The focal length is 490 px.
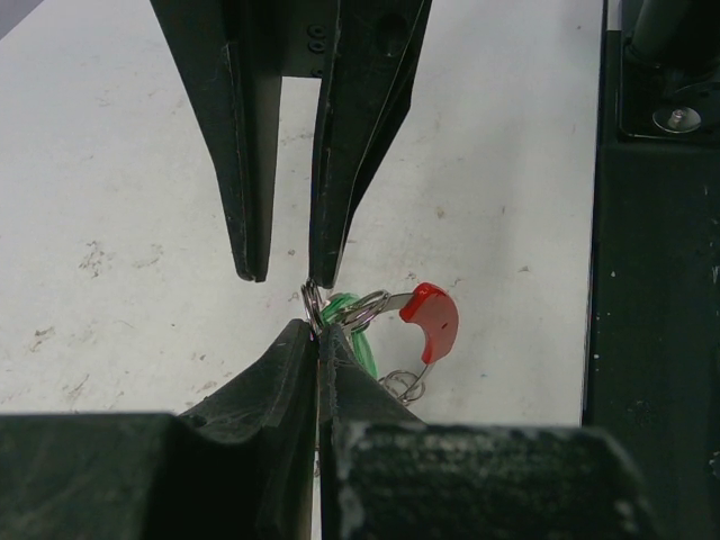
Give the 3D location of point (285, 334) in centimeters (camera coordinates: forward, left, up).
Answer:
(12.8, 2.0, -1.7)

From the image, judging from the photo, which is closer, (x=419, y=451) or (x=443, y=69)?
(x=419, y=451)

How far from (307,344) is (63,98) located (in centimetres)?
52.5

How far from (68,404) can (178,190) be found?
18.5cm

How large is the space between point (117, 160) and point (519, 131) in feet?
1.139

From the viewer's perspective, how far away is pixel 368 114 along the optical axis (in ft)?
0.420

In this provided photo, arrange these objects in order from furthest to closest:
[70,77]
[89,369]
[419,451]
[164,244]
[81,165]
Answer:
[70,77] > [81,165] > [164,244] > [89,369] > [419,451]

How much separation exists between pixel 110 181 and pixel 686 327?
43.8 cm

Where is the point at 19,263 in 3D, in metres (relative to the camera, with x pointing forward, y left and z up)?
(0.374, 0.274, 0.005)

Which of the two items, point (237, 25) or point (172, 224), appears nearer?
point (237, 25)

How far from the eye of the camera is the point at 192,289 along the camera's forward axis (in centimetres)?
33.9

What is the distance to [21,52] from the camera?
22.45 inches

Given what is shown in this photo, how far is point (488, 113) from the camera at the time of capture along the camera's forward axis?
0.402 metres

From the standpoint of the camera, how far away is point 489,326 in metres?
0.296

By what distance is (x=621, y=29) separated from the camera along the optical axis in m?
0.430

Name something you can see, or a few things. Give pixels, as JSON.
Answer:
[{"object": "keyring", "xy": [431, 320]}]

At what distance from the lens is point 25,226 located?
39.7 centimetres

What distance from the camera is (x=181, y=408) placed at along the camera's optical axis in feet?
0.948
